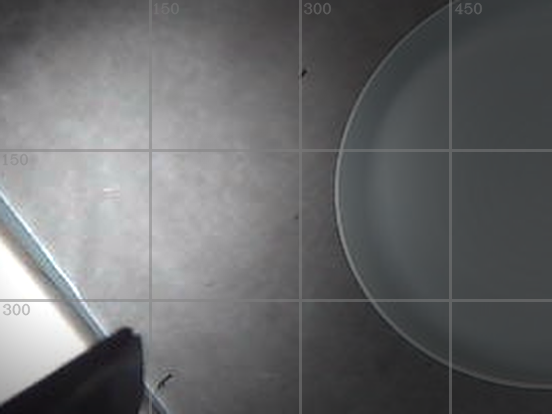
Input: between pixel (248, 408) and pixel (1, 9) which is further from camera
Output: Pixel (1, 9).
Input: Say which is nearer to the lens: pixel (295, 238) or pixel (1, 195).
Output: Pixel (295, 238).
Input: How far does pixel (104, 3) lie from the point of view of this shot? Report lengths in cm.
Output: About 53.3 cm.
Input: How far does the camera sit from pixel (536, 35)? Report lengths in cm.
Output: About 40.1 cm.
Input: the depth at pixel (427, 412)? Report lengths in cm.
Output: About 36.7 cm.
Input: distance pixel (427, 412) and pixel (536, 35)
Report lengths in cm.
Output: About 17.3 cm.
